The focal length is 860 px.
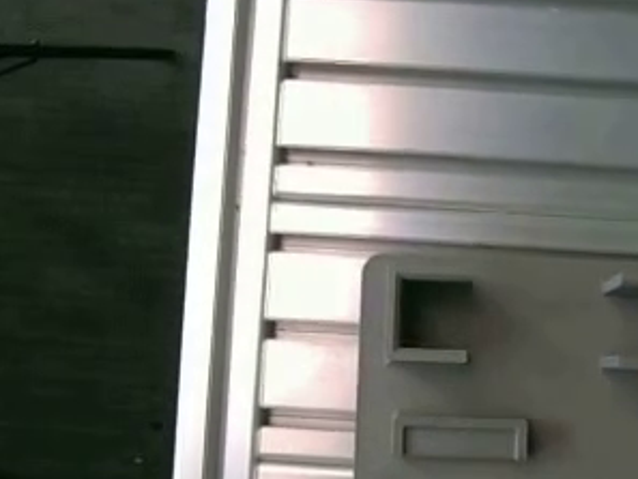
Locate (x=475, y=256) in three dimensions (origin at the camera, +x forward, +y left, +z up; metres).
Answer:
(0.381, -0.071, -0.008)

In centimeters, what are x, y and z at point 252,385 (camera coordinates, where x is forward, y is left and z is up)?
(39.1, 3.0, -6.7)

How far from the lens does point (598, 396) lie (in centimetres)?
36.2

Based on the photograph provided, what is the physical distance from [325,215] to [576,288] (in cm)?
11.9

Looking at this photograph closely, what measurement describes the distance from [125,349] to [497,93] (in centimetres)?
98.7

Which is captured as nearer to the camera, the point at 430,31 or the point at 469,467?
the point at 469,467

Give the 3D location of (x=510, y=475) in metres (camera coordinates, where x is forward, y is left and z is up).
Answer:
(0.362, -0.084, -0.104)

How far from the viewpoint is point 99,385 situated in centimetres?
128.1

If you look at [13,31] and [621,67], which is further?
[13,31]

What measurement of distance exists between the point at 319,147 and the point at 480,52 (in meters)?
0.086

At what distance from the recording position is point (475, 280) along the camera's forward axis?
377 millimetres

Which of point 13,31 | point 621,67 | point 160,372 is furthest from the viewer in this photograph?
point 13,31

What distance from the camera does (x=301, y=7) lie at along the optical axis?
41.2cm

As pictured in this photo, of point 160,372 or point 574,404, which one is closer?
point 574,404

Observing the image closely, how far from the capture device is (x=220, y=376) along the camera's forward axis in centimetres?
39.8

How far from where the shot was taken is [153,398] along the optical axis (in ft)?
4.152

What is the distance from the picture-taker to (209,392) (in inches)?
15.45

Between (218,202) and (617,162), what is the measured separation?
0.184 meters

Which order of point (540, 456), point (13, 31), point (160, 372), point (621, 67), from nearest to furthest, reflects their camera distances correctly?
point (540, 456) → point (621, 67) → point (160, 372) → point (13, 31)

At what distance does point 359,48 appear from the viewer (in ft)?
1.330

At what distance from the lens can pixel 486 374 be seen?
37.0 cm

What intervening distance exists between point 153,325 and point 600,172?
3.230 feet

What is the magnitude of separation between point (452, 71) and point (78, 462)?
1.041 meters
